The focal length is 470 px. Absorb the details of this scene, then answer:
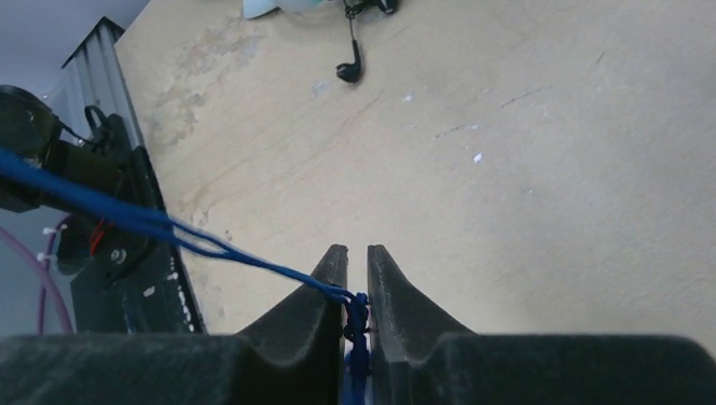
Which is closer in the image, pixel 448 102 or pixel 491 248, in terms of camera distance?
pixel 491 248

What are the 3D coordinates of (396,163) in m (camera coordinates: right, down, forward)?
(0.025, -0.026, 0.309)

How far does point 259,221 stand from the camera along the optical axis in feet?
1.180

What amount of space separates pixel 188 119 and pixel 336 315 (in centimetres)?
40.9

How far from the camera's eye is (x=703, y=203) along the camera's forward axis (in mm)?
211

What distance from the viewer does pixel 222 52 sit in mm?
460

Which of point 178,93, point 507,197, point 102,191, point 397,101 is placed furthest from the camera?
point 178,93

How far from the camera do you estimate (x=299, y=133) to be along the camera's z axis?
36.7 cm

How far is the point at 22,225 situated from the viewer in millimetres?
562

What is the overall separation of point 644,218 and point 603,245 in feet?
0.073

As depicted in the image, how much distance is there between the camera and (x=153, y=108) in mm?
500

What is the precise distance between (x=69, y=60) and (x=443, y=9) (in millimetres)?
565

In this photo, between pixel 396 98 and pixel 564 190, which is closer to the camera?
pixel 564 190

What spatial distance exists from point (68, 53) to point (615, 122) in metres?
0.686

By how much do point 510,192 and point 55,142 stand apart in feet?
1.244

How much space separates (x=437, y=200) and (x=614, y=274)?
0.104 m

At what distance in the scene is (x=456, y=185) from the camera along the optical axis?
280 millimetres

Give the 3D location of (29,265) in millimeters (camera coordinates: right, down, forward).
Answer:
(-359, 69, 509)

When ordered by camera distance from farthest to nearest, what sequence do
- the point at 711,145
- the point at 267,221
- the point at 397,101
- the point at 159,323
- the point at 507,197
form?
the point at 159,323 → the point at 267,221 → the point at 397,101 → the point at 507,197 → the point at 711,145

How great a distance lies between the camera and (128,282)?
41.6 centimetres

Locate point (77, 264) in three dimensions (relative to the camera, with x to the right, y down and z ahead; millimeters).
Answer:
(-280, 62, 464)

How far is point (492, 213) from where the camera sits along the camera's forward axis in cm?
26.3

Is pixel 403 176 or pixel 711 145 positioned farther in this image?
pixel 403 176
